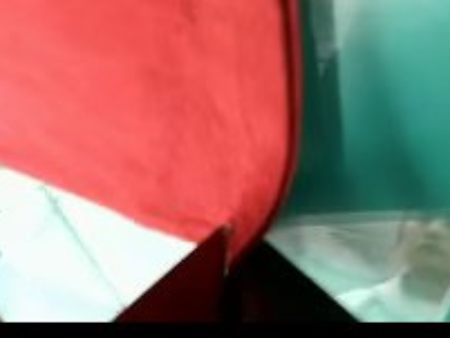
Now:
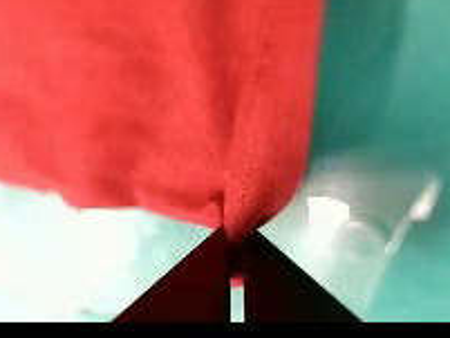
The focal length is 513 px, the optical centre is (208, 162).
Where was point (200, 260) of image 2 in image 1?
on the gripper
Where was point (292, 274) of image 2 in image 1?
on the gripper
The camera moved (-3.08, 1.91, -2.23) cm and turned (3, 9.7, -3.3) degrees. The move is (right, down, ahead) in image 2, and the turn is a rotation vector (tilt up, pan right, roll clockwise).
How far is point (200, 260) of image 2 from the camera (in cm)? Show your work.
Same point in image 1: it moves with the camera, so can't triangulate
Depth by eye: about 13.4 cm
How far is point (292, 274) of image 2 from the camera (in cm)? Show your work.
Same point in image 1: it moves with the camera, so can't triangulate
Depth by eye: about 12.7 cm
